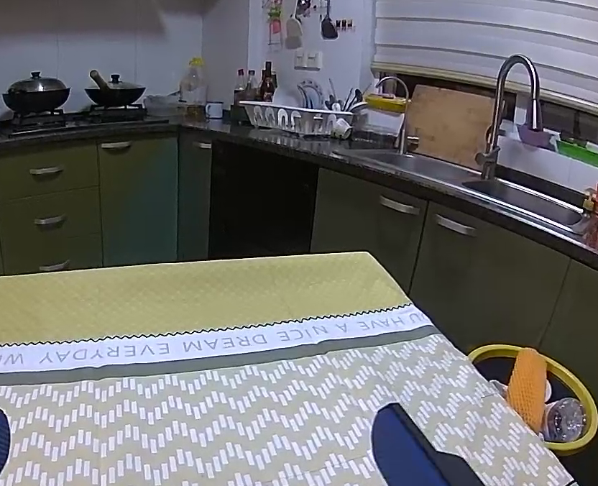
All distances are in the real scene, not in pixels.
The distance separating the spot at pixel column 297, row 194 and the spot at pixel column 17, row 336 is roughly 44.5 inches.
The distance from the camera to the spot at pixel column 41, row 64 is 71.5 inches.
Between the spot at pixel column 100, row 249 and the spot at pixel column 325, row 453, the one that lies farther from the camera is the spot at pixel column 100, row 249.
